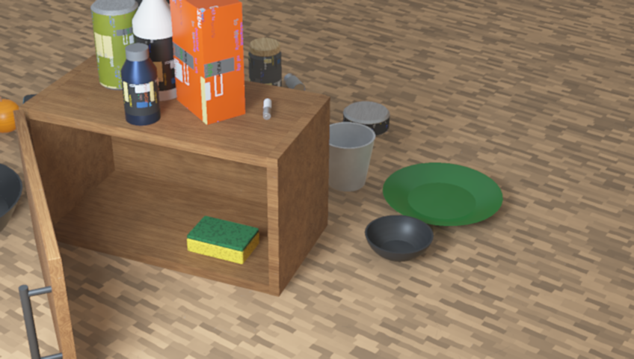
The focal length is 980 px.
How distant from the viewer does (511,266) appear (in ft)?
4.71

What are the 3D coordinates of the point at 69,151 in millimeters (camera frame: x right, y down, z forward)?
(-376, -43, 1488)

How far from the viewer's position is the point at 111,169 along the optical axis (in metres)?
1.62

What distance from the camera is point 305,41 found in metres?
2.14

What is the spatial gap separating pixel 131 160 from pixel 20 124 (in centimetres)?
29.8

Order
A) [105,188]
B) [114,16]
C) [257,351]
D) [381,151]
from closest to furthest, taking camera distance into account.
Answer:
1. [257,351]
2. [114,16]
3. [105,188]
4. [381,151]

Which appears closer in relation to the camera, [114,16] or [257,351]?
[257,351]

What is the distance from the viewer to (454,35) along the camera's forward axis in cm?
217.3

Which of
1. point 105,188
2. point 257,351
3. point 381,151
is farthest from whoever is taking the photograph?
point 381,151

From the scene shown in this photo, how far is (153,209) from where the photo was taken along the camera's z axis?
1.53 m

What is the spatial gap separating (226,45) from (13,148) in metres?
0.61

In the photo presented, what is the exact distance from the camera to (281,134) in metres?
1.31

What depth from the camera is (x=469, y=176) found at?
1627 mm

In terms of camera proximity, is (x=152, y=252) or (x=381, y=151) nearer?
(x=152, y=252)

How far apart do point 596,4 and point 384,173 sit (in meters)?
0.97

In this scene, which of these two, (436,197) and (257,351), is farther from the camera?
(436,197)

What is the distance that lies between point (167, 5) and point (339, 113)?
569 mm

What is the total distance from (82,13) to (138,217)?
916 mm

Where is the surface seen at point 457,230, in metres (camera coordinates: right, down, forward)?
(0.217, 0.079, 1.513)

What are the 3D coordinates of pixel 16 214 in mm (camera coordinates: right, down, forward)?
(-473, 55, 1540)

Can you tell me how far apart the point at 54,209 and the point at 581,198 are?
836mm

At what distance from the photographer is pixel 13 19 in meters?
2.23

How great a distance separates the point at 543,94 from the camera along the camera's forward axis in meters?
1.92
